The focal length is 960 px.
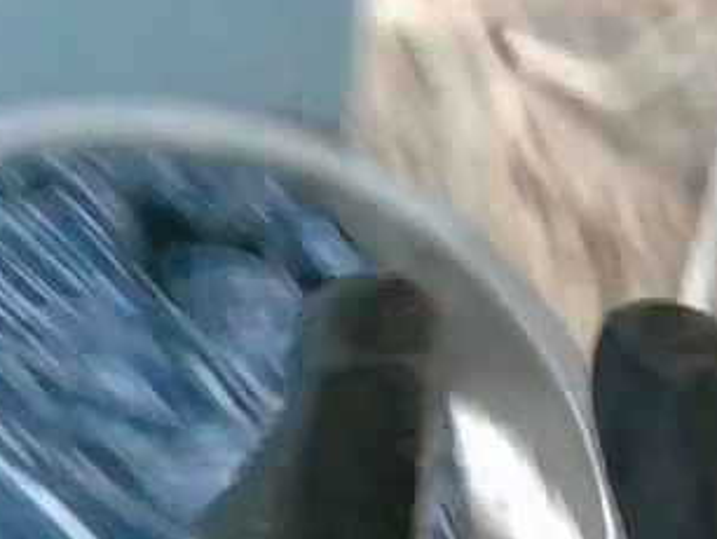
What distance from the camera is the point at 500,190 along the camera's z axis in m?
0.99

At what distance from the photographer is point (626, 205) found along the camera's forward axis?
1.01 m

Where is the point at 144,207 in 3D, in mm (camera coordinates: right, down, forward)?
(-70, -21, 325)

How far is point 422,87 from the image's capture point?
1.03m

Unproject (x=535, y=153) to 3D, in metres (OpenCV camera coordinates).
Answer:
(0.193, -0.127, 1.029)

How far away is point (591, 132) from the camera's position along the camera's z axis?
105.3 cm

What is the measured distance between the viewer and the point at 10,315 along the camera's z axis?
0.28m

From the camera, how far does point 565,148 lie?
103.9 centimetres

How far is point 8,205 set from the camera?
0.31m

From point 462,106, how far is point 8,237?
2.573ft

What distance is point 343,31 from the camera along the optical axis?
46.0 centimetres

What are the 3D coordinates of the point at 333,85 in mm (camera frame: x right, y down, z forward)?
(-12, -92, 483)

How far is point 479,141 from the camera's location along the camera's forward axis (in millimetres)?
1011
